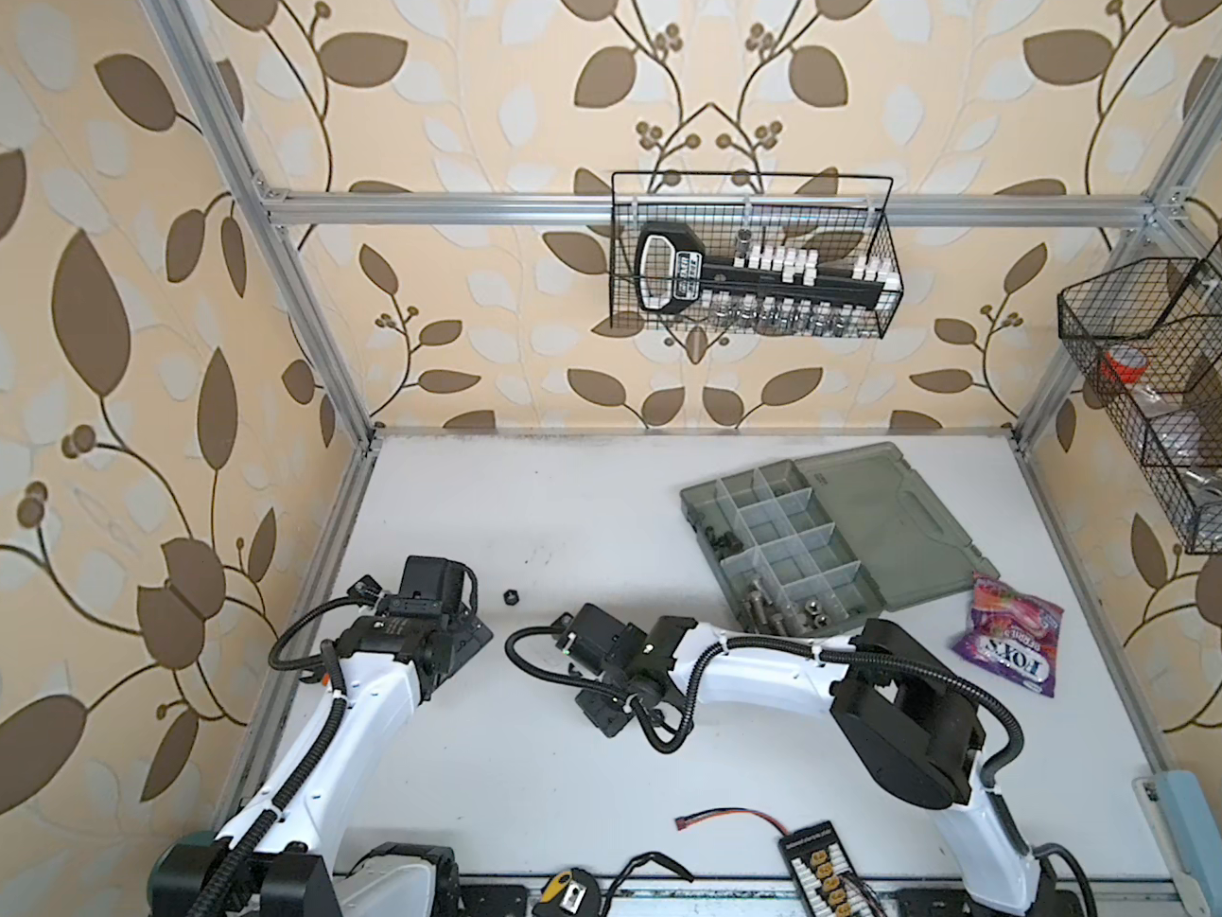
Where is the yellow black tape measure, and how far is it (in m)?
(570, 890), 0.749 m
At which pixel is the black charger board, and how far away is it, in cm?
(823, 870), 77.1 cm
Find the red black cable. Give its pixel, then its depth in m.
(689, 818), 0.826 m
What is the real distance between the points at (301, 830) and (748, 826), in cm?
54.3
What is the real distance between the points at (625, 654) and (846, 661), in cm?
25.7
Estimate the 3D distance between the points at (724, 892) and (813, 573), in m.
0.424
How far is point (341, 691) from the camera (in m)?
0.520
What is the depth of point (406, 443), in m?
1.231
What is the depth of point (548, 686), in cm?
70.0
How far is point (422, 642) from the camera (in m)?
0.595
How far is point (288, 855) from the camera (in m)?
0.420
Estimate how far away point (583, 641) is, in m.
0.719
